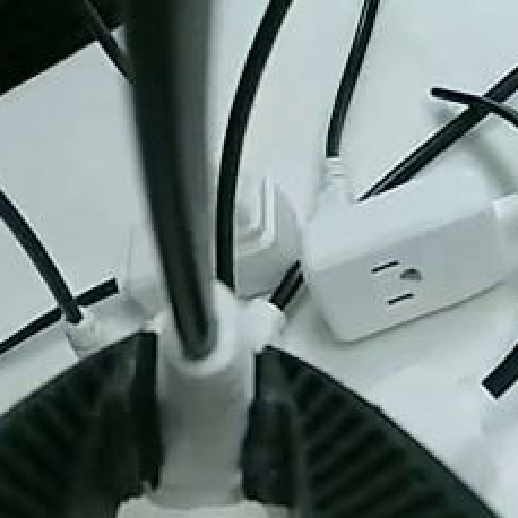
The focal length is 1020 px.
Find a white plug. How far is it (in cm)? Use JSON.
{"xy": [390, 259], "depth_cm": 26.0}
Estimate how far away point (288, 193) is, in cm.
32.1
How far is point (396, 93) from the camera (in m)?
0.326
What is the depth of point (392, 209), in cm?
26.4
